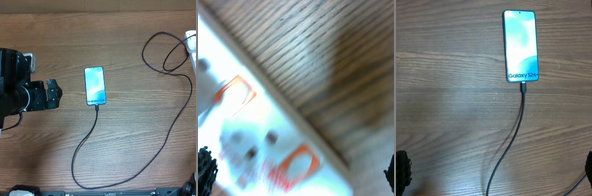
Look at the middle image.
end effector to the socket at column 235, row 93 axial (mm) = 18
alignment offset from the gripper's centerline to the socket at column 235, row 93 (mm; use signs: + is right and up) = -38, 32
